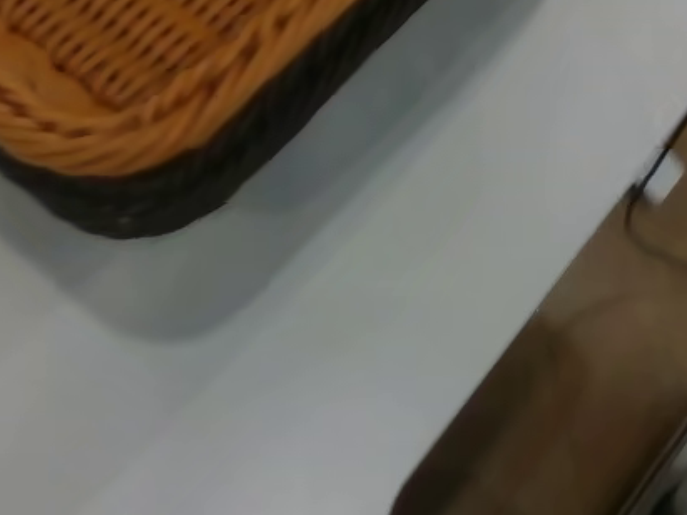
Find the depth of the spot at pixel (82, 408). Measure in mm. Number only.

367

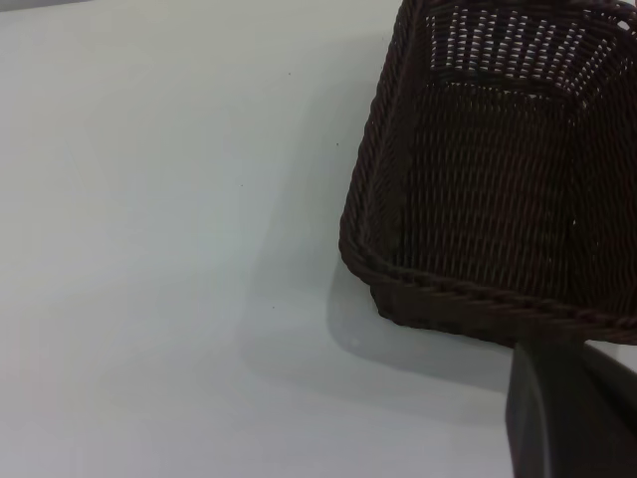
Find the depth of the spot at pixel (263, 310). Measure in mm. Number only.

421

